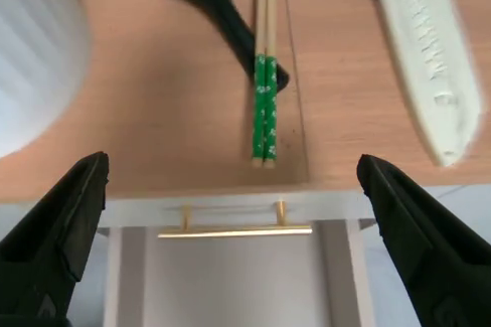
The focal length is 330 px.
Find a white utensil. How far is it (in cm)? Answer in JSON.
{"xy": [434, 72], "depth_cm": 23.0}
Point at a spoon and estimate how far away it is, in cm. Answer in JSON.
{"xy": [230, 30], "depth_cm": 24.4}
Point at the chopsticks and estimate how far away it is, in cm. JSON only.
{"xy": [264, 103], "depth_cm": 22.4}
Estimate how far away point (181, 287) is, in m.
0.584
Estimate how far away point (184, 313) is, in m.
0.571
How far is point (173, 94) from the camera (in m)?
0.245
